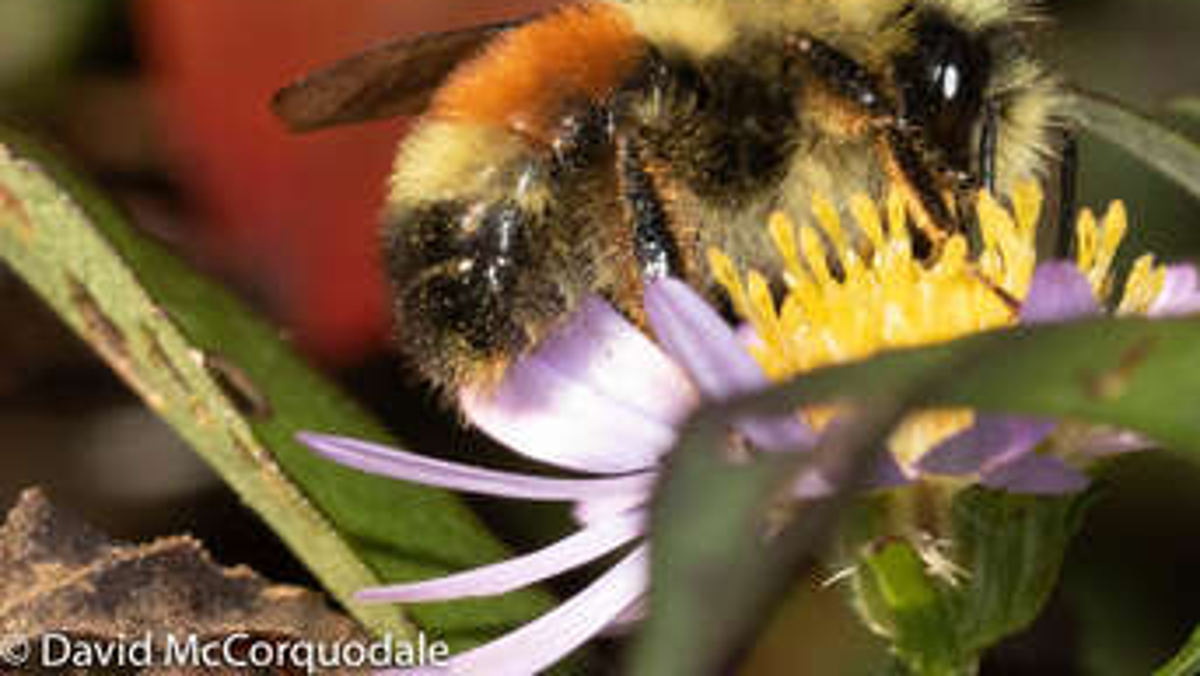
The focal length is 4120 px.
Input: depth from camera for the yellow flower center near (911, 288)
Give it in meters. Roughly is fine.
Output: 0.08 m.
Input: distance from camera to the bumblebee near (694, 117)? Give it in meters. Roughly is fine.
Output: 0.08 m.
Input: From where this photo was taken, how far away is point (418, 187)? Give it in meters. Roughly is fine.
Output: 0.09 m.
